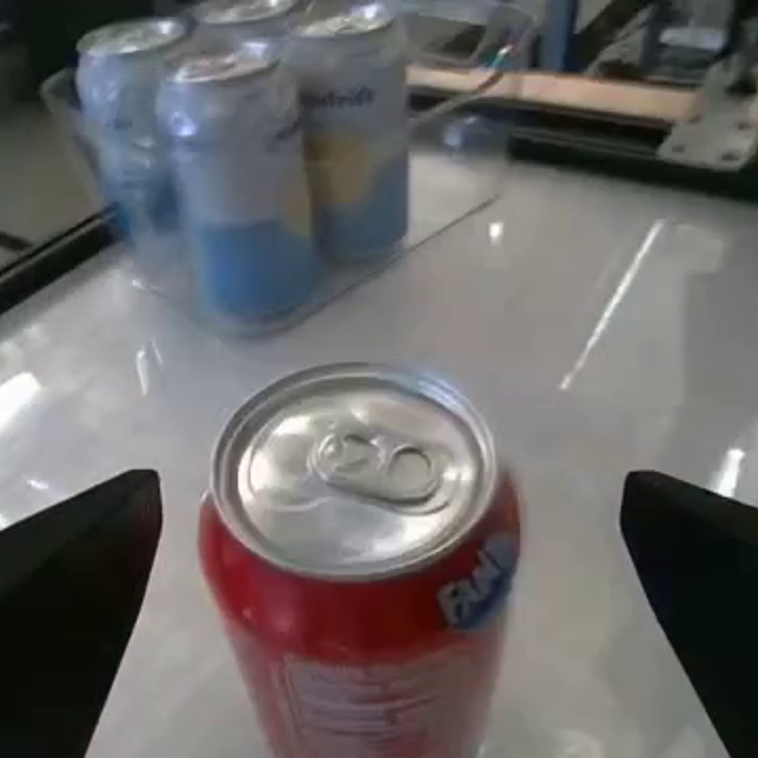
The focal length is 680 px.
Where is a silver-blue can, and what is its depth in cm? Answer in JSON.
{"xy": [230, 93], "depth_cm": 28.7}
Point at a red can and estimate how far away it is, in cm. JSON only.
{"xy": [361, 523], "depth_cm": 10.6}
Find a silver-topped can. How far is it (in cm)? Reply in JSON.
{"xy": [127, 51], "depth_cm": 32.4}
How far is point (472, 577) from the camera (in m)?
0.107
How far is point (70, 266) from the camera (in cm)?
42.1
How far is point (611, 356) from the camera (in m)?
0.323
